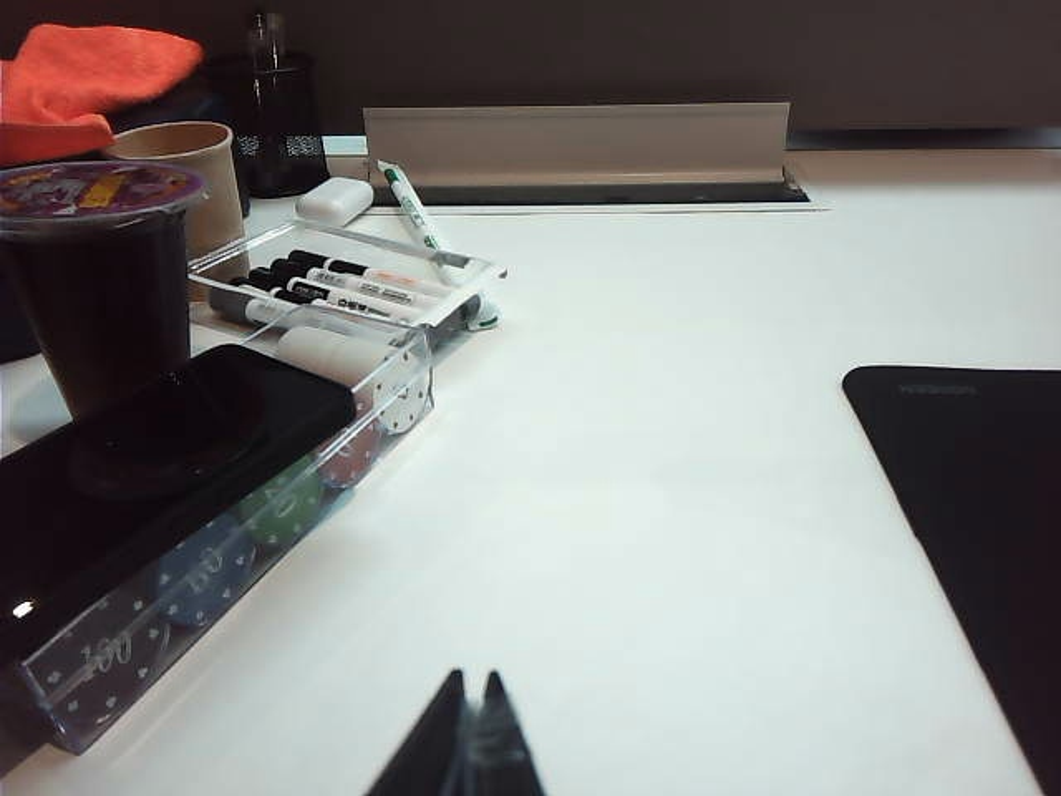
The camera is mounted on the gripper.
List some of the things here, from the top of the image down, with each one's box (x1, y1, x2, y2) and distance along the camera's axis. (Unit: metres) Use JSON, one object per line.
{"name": "orange cloth", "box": [0, 23, 202, 166], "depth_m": 0.462}
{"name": "black mesh pen holder", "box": [204, 53, 328, 197], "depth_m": 0.612}
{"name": "brown paper cup", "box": [103, 121, 247, 280], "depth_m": 0.460}
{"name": "white green pen", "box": [376, 159, 501, 332], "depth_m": 0.439}
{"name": "dark sealed plastic cup", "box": [0, 161, 204, 418], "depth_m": 0.281}
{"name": "black smartphone", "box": [0, 345, 355, 667], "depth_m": 0.233}
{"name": "poker chip", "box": [373, 352, 431, 434], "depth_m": 0.341}
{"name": "black tablet", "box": [844, 366, 1061, 793], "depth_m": 0.325}
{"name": "poker chip", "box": [318, 420, 383, 489], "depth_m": 0.311}
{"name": "poker chip", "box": [237, 456, 323, 547], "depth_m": 0.280}
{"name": "poker chip", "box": [157, 512, 255, 627], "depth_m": 0.251}
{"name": "poker chip", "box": [28, 587, 171, 743], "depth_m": 0.218}

